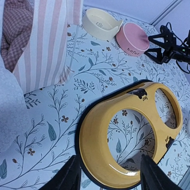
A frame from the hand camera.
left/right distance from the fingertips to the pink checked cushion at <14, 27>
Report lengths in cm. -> left 17.5 centimetres
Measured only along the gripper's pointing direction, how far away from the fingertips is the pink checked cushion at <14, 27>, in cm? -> approximately 15.4 centimetres
